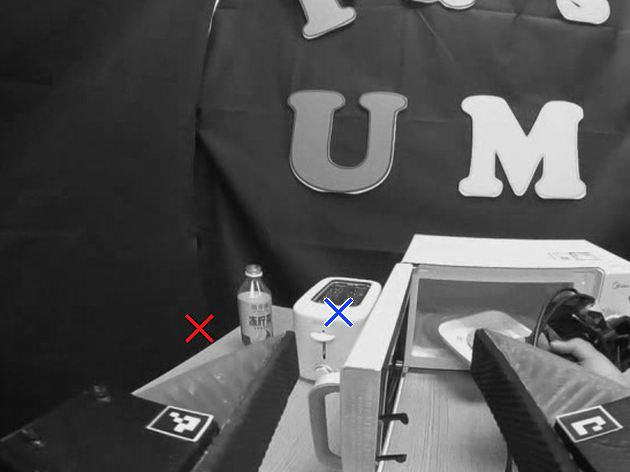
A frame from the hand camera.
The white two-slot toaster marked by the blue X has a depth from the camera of 22.2 inches.
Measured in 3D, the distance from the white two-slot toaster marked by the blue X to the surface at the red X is 23.8 inches.
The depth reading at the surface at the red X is 39.7 inches.
